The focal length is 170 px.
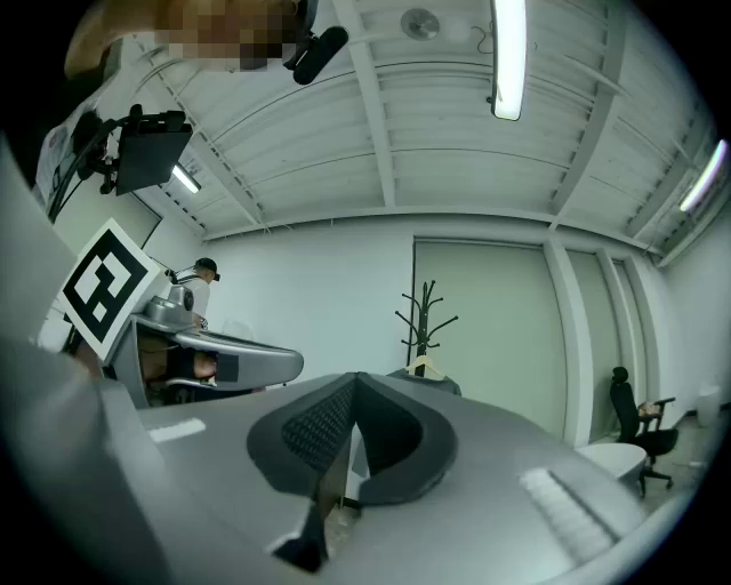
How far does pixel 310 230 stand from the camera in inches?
89.26

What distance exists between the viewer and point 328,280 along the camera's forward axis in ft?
6.10

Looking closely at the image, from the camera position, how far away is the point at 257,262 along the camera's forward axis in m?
2.30

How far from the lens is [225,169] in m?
1.65

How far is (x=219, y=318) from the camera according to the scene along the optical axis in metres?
2.08

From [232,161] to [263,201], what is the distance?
2.345ft

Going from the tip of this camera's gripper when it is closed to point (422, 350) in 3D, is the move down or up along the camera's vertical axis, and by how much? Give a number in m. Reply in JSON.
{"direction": "down", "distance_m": 0.314}

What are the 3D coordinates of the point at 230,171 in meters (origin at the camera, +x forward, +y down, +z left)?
(1.705, -1.550, 1.784)

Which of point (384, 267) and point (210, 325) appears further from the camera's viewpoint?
point (210, 325)

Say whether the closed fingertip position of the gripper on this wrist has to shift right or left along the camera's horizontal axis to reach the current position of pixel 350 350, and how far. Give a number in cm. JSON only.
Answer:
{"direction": "left", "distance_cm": 11.4}

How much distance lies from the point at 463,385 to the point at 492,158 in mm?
2092

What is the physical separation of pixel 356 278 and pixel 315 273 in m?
0.51

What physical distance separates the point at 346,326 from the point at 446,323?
0.93 metres

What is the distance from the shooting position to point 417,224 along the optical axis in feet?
6.14

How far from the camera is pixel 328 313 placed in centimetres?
170.2

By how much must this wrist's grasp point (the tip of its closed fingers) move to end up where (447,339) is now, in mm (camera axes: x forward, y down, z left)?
(1309, 413, -752)

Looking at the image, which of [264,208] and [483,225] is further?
[264,208]

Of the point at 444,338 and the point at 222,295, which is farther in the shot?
the point at 222,295

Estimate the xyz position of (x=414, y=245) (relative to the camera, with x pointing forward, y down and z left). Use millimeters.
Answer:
(1896, -487, -577)

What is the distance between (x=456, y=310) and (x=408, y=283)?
52.4 cm

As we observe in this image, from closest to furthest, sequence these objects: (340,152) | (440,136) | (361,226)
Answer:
(440,136)
(340,152)
(361,226)

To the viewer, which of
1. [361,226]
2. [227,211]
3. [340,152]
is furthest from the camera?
[227,211]

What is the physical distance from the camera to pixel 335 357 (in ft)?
4.95

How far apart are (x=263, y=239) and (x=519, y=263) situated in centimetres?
351.3

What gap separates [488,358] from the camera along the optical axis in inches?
49.26

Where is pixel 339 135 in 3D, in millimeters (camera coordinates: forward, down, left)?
(1319, -1449, 224)

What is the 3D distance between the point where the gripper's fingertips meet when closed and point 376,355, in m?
1.44
